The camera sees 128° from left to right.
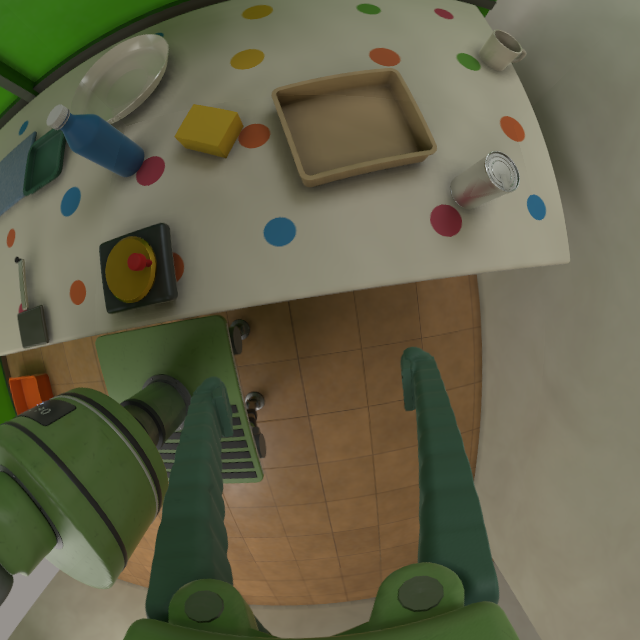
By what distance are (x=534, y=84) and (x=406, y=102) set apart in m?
0.709

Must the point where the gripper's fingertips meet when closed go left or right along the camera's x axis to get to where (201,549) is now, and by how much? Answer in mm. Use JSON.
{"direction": "left", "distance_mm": 29}

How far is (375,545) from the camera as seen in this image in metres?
1.508

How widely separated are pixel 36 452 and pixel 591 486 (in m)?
1.407

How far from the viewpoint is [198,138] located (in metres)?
0.366

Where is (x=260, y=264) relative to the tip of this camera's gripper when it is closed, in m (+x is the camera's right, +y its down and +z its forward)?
(-0.090, -0.142, 0.216)

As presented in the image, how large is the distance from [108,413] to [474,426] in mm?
1675

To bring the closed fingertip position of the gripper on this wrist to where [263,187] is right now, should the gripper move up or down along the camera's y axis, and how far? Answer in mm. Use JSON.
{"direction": "up", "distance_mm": 270}

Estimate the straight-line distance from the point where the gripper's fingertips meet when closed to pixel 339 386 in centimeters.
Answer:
115.6

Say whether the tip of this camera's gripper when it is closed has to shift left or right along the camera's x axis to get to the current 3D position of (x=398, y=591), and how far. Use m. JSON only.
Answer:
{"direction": "right", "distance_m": 0.020}

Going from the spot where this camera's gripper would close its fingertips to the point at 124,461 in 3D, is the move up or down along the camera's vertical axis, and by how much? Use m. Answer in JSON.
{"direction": "down", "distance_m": 0.187}

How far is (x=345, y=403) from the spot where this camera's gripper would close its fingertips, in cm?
119.4

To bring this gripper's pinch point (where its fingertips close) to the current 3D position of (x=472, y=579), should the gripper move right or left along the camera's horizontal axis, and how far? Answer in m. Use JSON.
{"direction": "right", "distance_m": 0.037}

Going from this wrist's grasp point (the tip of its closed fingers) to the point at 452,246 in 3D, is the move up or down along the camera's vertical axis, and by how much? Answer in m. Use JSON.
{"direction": "up", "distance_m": 0.180}

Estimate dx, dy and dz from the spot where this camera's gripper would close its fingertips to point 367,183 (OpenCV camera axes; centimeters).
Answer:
(8.2, -27.8, 20.2)

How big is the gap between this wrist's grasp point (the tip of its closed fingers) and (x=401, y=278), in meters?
0.290

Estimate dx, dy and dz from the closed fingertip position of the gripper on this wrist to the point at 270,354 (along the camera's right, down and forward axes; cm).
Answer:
(-22.7, 10.7, 109.4)

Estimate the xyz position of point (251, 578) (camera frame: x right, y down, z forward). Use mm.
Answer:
(-536, 2023, 1550)

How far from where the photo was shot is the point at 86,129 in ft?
0.815

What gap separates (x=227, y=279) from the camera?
0.445m
